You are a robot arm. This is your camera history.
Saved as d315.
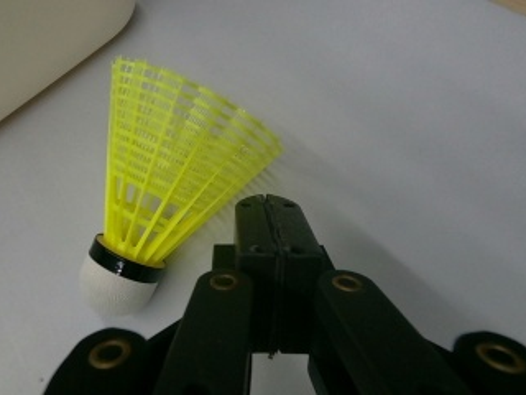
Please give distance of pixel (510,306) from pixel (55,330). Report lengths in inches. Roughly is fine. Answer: 6
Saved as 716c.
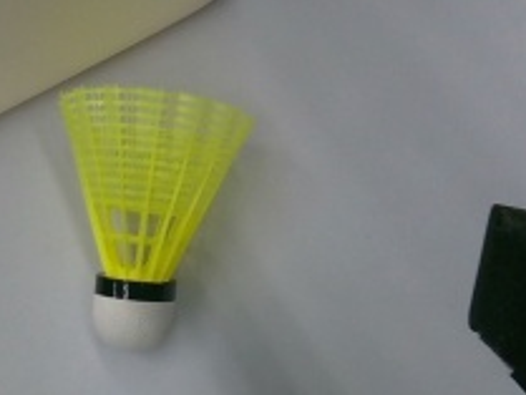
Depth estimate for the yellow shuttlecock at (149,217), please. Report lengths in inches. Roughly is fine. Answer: 7
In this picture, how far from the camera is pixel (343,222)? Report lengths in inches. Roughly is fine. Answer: 8
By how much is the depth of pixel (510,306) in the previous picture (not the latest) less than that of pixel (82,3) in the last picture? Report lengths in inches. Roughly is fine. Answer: 2
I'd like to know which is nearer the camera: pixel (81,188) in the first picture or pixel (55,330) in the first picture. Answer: pixel (55,330) in the first picture
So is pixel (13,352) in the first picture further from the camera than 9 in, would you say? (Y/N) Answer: N.
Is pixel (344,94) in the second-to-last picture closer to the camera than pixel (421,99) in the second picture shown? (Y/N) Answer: Y.
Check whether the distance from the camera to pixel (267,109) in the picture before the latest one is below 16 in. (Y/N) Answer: Y.
